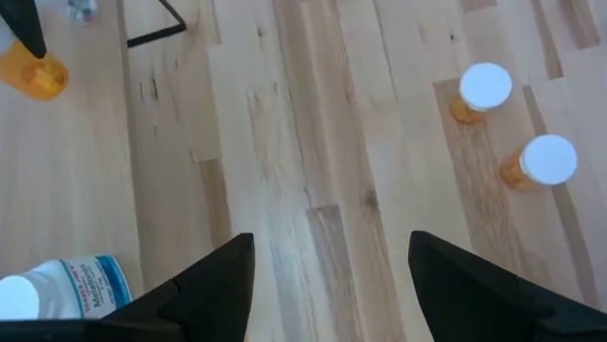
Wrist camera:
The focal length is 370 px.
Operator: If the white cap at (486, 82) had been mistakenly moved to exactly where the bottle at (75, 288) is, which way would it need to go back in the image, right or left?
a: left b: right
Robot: b
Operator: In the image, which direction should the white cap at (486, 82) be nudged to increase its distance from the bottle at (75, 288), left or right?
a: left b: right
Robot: b
